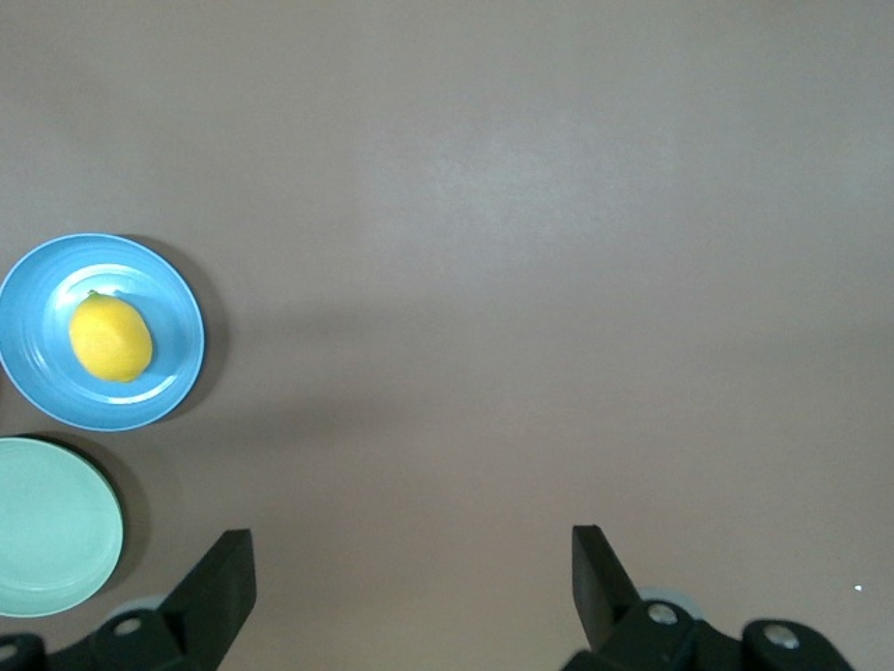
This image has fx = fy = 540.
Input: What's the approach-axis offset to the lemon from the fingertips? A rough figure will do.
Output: around 329 mm
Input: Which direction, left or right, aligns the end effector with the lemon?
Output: left
